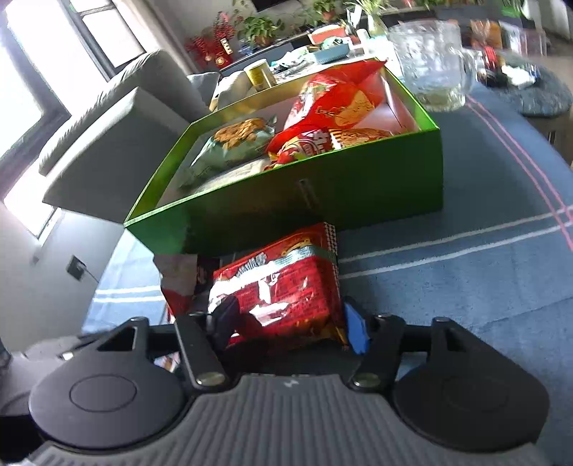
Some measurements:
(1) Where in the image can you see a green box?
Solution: 322,186
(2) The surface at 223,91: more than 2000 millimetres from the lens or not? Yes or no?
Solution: No.
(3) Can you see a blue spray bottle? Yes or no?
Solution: No.
